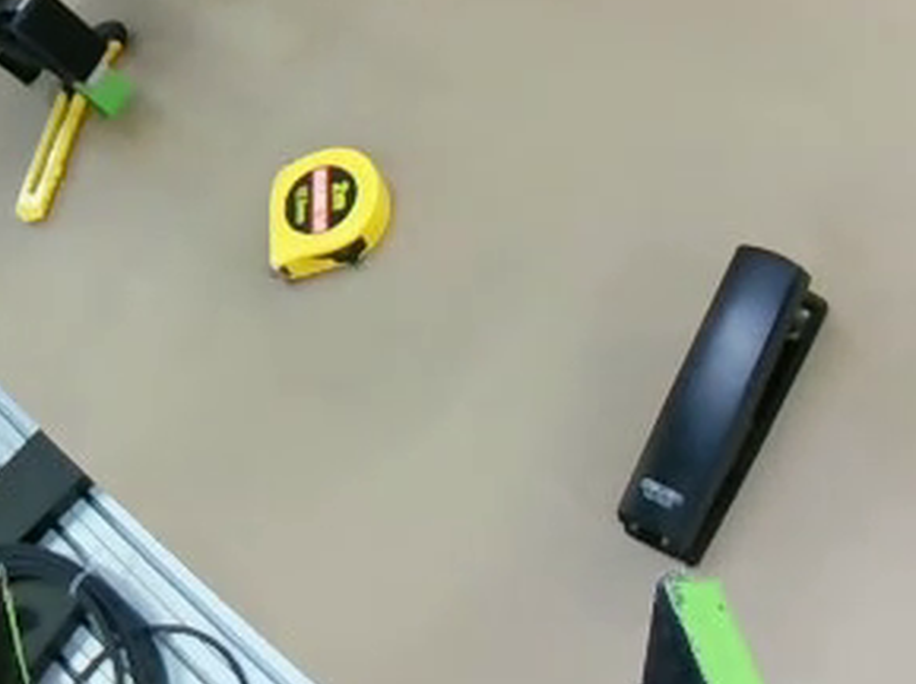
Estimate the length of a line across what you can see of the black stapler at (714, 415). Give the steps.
Real size ≈ 11.5 cm
Edges: (649, 546), (791, 263)
Size in the image = sqrt((791 - 649)^2 + (546 - 263)^2) = 317 px
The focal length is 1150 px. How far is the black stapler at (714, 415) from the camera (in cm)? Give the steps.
Distance from the camera = focal length * real size / size in the image = 1150 * 11.5 / 317 = 41.7 cm
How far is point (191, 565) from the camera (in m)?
0.510
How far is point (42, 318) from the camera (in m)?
0.630
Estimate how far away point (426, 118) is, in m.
0.570
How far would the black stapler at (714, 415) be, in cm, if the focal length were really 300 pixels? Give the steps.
Distance from the camera = focal length * real size / size in the image = 300 * 11.5 / 317 = 10.9 cm
